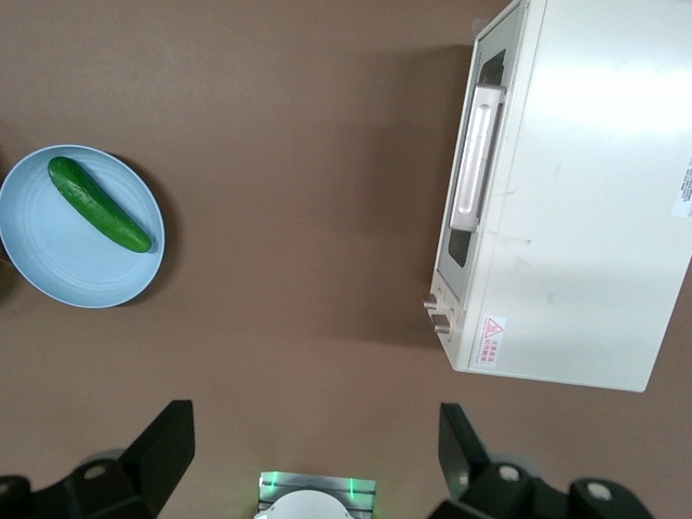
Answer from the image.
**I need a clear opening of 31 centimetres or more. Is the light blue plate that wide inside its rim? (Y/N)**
N.

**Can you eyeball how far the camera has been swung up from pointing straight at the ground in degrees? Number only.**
15

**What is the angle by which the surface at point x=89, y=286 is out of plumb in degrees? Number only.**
69

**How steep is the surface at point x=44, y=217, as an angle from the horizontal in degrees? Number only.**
2

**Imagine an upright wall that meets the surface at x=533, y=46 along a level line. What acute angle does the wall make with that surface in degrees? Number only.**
77

